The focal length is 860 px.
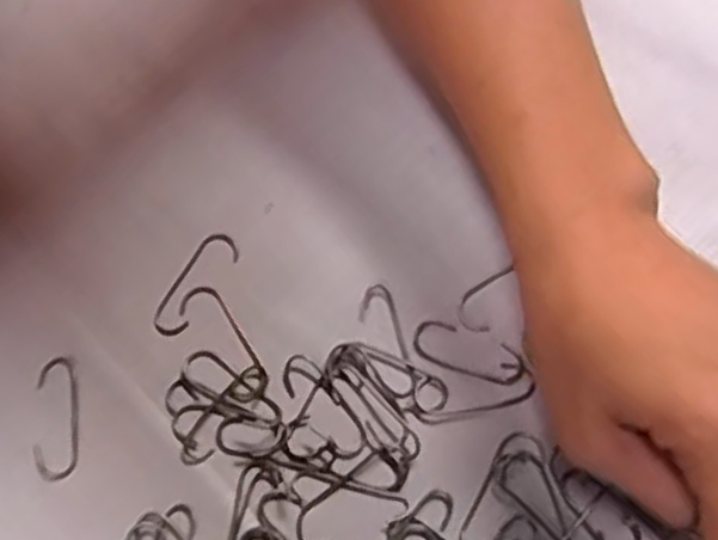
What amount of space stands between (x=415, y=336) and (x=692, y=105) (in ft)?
0.479

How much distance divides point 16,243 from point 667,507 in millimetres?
244

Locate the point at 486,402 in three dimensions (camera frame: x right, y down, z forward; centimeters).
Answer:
(4.5, 4.6, 30.1)

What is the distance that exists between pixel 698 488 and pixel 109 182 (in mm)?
232

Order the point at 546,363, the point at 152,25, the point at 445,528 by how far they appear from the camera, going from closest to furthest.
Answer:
1. the point at 546,363
2. the point at 445,528
3. the point at 152,25

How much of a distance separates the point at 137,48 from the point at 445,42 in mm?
143

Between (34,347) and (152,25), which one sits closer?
(34,347)

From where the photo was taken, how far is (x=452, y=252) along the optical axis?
318mm

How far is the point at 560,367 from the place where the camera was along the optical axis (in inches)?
10.01

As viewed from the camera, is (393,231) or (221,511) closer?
(221,511)

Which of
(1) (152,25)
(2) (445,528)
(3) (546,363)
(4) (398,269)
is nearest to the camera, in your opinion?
(3) (546,363)

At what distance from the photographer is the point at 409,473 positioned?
11.53 inches

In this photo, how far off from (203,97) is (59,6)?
80 millimetres

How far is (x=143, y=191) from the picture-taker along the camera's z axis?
33.0 cm

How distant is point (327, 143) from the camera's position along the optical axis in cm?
33.4

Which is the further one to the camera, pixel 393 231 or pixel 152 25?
pixel 152 25

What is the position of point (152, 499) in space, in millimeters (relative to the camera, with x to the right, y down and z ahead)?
(-70, 78, 291)

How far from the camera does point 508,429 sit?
29.7cm

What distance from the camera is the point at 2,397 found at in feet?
0.999

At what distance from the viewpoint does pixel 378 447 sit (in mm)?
296

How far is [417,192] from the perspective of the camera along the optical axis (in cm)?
32.6

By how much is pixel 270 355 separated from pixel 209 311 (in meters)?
0.029

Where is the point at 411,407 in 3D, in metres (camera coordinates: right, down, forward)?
(0.018, 0.048, 0.300)
